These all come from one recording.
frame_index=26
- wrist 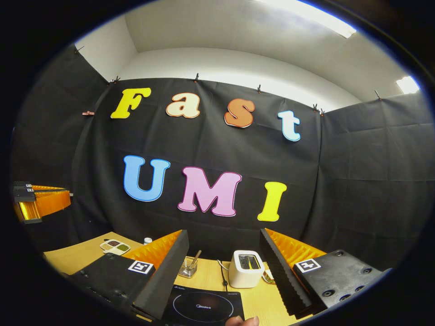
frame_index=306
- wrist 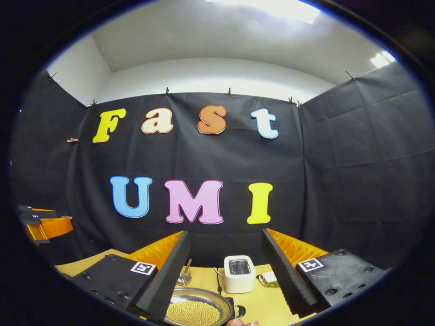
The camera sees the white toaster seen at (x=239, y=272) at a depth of 43.1 cm.
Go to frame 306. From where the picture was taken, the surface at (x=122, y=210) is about 80.9 cm away.
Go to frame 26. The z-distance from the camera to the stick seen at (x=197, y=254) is 58.2 cm.
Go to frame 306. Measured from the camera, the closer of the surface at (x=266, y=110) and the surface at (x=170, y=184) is the surface at (x=170, y=184).
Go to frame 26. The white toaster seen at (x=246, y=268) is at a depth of 45.0 cm.
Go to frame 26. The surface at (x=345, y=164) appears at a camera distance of 76.5 cm.
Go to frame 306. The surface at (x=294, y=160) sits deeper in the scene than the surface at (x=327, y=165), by 19.6 cm.
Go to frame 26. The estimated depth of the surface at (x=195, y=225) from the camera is 86.5 cm.
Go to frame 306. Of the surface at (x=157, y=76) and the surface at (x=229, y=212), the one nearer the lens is the surface at (x=229, y=212).
